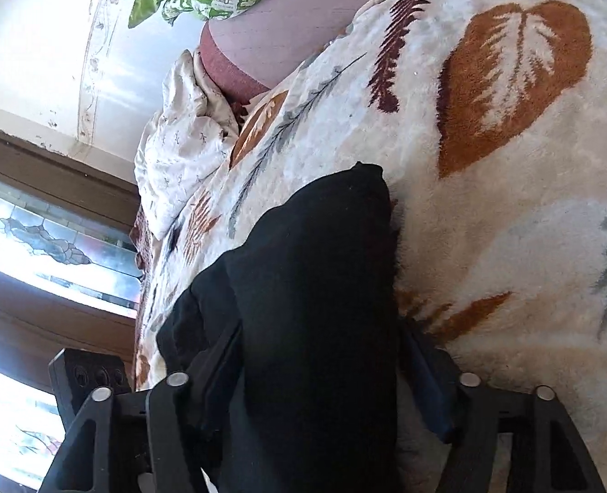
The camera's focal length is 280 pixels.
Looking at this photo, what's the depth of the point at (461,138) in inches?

4.8 inches

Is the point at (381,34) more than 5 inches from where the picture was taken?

Yes

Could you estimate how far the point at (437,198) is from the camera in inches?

4.9 inches

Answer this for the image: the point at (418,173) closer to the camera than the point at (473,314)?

No

